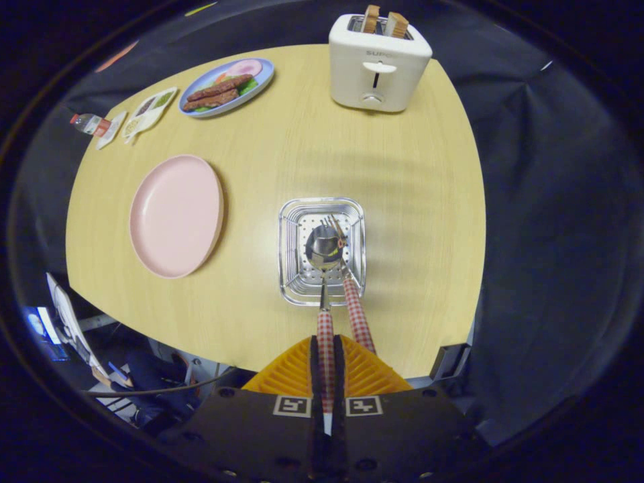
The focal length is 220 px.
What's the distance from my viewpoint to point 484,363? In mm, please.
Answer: The depth is 574 mm.
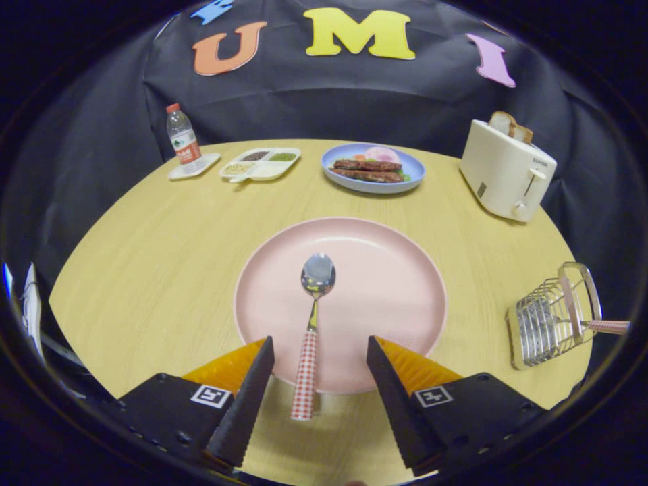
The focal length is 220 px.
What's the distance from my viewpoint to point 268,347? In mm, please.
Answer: The depth is 130 mm.
